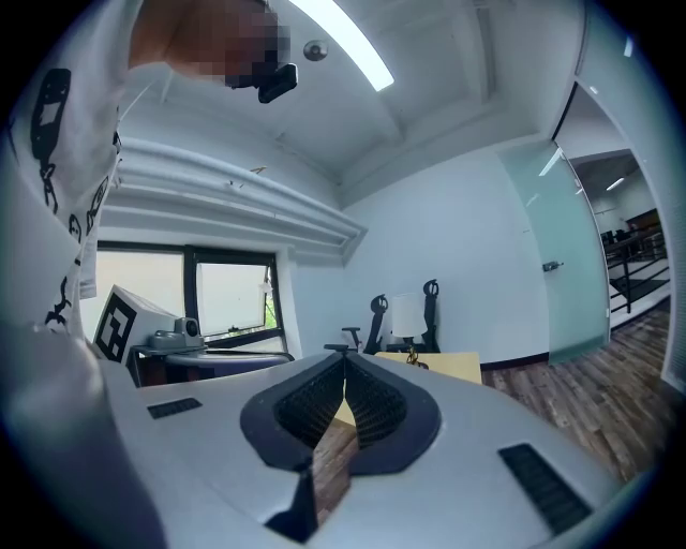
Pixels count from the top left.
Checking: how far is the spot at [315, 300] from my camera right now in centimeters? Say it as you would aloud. one hundred ninety centimetres
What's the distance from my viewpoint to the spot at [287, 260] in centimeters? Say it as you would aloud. one hundred sixty-six centimetres
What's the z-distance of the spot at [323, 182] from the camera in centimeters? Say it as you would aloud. two hundred thirty-three centimetres
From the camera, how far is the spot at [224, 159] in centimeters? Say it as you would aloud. one hundred twenty-one centimetres
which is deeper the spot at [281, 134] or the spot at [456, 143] the spot at [281, 134]
